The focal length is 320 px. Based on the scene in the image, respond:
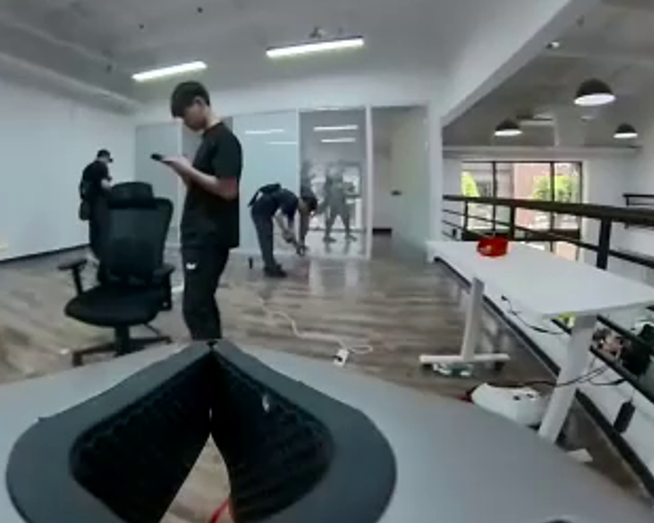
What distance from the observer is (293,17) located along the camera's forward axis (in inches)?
150.97

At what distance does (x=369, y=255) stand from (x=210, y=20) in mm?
4222

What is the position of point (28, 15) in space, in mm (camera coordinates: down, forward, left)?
(-2858, 1899, 3329)

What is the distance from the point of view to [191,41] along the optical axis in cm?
396.4

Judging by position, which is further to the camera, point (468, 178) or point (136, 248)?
point (468, 178)

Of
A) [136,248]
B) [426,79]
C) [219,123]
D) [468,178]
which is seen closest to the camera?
[219,123]

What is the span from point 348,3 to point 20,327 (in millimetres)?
5270

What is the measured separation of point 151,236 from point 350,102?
3.90m

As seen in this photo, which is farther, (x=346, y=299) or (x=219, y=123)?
(x=346, y=299)

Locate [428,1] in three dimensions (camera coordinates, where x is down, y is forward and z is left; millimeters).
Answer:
(-3406, 3697, -1690)

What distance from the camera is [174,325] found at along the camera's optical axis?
90.26 inches

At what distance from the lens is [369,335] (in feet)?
8.21

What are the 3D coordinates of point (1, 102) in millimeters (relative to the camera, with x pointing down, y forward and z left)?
(-1860, 2227, 3931)

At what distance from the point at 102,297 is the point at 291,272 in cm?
274.7

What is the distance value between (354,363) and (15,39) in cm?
486.5

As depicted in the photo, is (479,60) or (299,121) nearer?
(479,60)

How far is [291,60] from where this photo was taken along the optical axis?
435.8 cm

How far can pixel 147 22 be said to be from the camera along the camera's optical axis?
10.559ft

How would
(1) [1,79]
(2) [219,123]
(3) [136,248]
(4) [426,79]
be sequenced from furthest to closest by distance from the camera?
(4) [426,79]
(1) [1,79]
(3) [136,248]
(2) [219,123]

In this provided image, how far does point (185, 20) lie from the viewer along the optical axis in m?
3.43

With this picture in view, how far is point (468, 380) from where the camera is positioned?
194.5cm

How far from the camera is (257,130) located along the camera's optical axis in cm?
471.1

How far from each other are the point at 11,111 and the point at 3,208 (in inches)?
53.18
